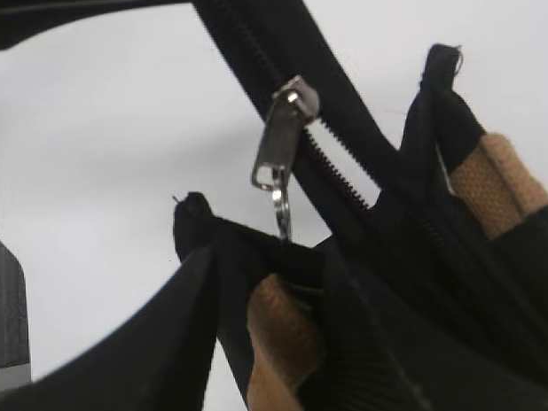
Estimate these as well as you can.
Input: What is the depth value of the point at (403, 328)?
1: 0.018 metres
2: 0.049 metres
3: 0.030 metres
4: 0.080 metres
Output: 4
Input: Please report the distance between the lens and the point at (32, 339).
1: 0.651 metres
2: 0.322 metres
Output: 2
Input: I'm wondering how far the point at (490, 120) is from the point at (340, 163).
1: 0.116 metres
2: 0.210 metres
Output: 1
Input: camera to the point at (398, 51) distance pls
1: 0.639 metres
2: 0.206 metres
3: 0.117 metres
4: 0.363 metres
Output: 4
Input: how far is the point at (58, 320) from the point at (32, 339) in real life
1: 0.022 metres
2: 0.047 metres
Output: 1
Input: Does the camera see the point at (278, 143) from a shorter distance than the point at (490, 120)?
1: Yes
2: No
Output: 1
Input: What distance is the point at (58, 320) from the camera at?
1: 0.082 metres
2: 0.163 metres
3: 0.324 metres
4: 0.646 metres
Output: 3
